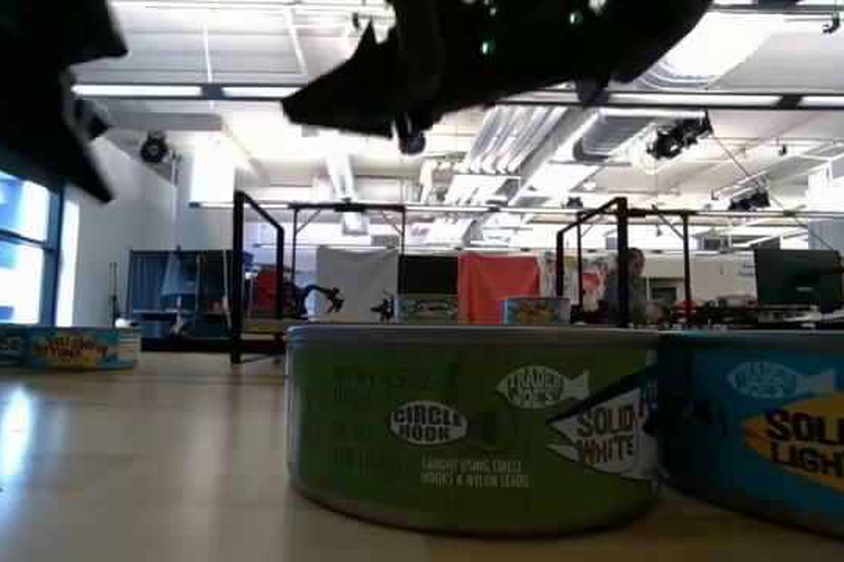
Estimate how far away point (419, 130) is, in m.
0.408
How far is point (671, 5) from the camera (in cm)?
31.7
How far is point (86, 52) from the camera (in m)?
0.361
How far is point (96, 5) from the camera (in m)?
0.330
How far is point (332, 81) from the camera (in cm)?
33.0
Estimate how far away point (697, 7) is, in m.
0.330
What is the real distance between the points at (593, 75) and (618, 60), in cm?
3.9
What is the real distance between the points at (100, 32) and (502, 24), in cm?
26.6
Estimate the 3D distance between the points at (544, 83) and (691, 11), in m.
0.100
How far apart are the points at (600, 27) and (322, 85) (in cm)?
19.5
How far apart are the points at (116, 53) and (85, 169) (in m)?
0.098
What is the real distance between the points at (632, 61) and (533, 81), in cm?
7.4
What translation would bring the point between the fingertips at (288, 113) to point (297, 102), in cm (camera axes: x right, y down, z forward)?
0.9, -0.2, -1.6
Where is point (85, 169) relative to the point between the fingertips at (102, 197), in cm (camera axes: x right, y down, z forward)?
-0.6, -1.7, -1.0
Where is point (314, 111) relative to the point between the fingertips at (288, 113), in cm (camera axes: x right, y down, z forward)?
2.1, 0.5, -1.8
